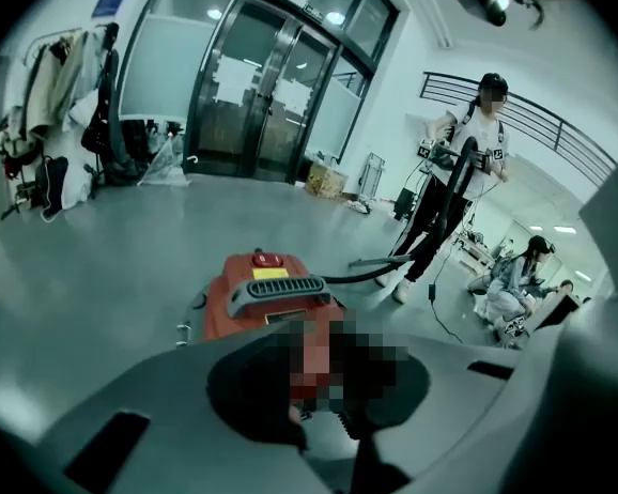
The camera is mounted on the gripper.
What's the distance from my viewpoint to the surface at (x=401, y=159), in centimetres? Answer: 361.1 cm
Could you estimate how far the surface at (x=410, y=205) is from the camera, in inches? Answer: 162.3 in
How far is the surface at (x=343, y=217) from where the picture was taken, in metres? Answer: 2.118 m
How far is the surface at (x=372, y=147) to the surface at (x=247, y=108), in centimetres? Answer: 243.4 cm
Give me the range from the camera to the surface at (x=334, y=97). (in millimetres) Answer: 2133 mm
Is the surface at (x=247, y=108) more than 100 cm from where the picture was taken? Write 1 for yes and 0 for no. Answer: 1
